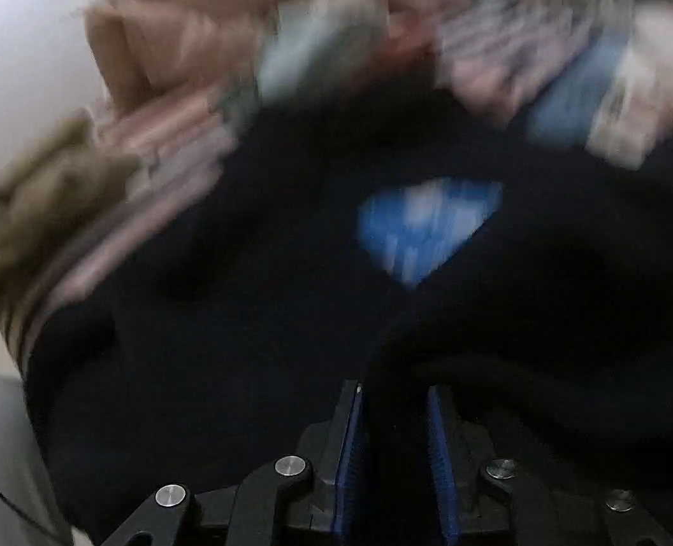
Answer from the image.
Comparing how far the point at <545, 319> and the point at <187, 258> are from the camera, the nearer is the point at <545, 319>.
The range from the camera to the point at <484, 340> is 0.122 m.
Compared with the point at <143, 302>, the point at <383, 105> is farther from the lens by 0.088 m.
